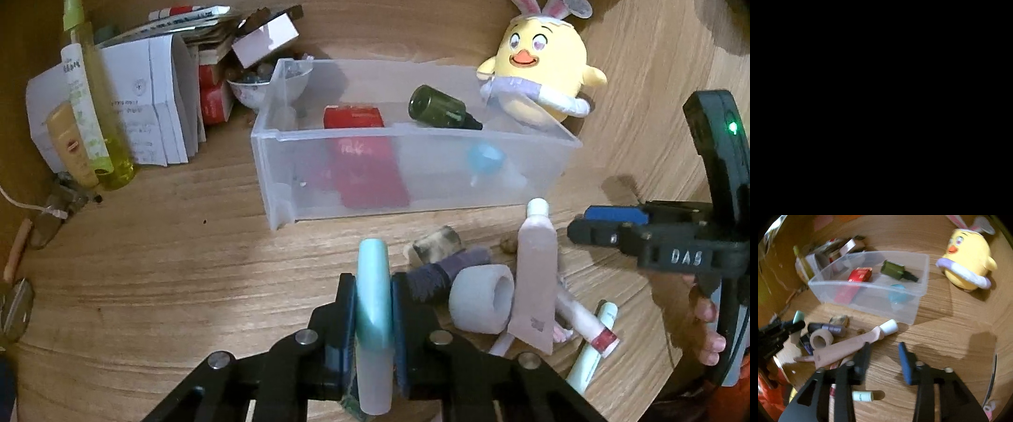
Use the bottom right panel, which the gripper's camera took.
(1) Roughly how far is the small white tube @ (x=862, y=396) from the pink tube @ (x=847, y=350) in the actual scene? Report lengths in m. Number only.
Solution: 0.068
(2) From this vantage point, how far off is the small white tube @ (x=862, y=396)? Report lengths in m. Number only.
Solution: 0.095
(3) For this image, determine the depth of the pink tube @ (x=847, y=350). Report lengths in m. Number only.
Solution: 0.131
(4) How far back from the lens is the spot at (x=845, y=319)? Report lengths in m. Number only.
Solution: 0.179
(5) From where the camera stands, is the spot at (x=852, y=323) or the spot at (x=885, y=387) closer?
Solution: spot at (x=885, y=387)
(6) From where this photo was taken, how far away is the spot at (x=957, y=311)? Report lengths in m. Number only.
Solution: 0.164
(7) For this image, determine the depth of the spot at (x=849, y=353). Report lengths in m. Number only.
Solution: 0.132
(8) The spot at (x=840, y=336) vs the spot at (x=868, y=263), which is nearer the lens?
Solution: spot at (x=840, y=336)
